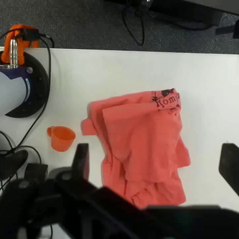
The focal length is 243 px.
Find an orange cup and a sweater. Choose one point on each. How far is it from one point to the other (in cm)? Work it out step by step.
Orange cup: pixel (62, 139), depth ≈ 58.7 cm
Sweater: pixel (142, 139), depth ≈ 55.5 cm
Gap in the image plane ≈ 18.8 cm
Depth gap = 58.7 − 55.5 = 3.2 cm
Distance = √(gap in the image plane² + depth gap²) = √(18.8² + 3.2²) = 19.1 cm
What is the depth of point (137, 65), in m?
0.56
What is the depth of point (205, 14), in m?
1.18
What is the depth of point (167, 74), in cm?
56.5
